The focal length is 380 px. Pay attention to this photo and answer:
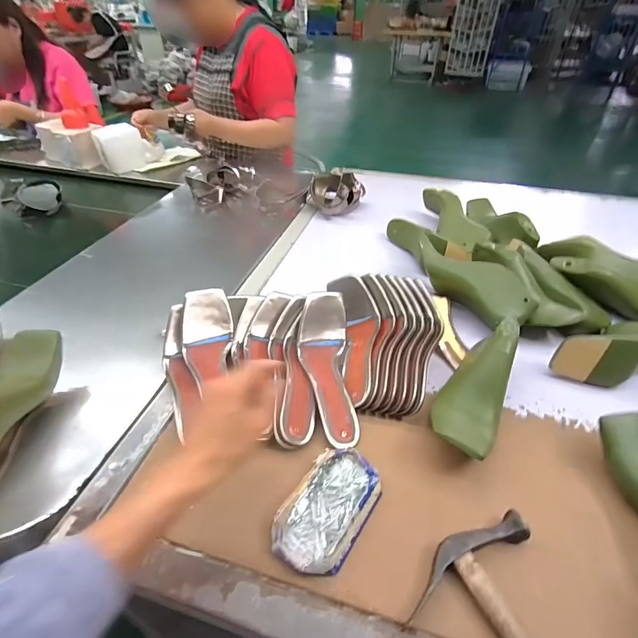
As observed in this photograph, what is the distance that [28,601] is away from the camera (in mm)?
231

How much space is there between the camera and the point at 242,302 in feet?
2.000

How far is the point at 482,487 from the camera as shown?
0.431 metres

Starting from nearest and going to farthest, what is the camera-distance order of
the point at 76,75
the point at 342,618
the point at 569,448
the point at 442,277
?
the point at 342,618, the point at 569,448, the point at 442,277, the point at 76,75

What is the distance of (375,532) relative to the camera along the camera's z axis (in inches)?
15.95

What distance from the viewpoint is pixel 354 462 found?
453 millimetres

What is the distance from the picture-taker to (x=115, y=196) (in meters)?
1.373

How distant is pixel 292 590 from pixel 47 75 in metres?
1.976

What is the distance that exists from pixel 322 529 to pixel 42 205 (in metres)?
1.137

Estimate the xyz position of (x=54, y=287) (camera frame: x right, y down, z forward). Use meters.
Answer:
(-0.549, -0.066, 0.788)

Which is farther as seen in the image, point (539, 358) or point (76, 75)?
point (76, 75)

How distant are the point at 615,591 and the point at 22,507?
663 millimetres

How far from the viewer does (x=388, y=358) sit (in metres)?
0.536

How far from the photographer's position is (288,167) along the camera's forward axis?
1507 mm

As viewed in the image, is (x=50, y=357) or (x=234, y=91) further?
(x=234, y=91)

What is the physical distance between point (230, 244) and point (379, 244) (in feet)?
1.492

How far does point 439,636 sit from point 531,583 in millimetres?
101

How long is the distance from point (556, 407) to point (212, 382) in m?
0.470

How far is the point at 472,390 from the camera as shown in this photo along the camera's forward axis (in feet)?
1.594

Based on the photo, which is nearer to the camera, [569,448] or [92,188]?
[569,448]

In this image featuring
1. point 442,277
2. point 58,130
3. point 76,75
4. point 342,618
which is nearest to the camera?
point 342,618

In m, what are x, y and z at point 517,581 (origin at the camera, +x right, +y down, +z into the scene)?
(0.187, 0.247, 0.358)

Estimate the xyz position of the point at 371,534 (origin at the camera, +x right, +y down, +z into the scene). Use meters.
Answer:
(0.056, 0.228, 0.403)
